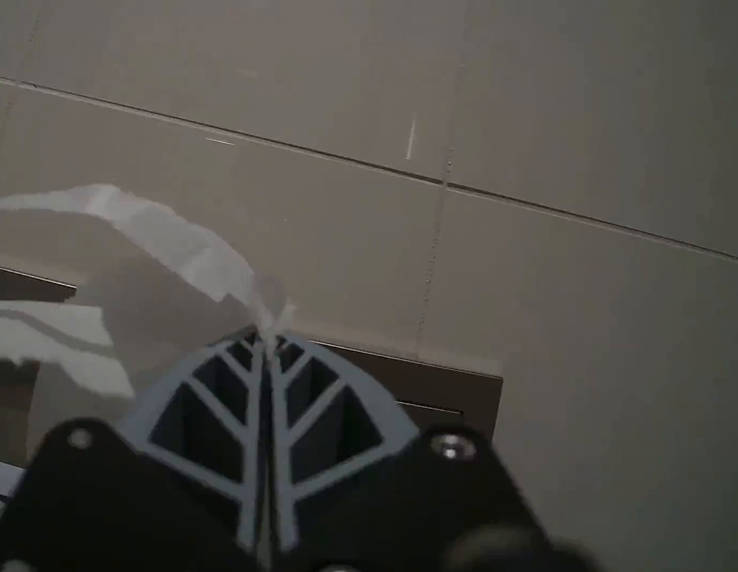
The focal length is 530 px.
the depth at the spot at (x=204, y=375)? In millimetres, please. No need to be exact.
105 mm

How far away from the viewer does the spot at (x=363, y=261) sit? In millimetres, please. No need to be exact.
344 mm

What's the camera depth reading for the spot at (x=427, y=212)? In millimetres, please. No need to be exact.
356 mm

whether the spot at (x=663, y=454) is farther from the viewer than the spot at (x=410, y=100)
(Y/N)
Y

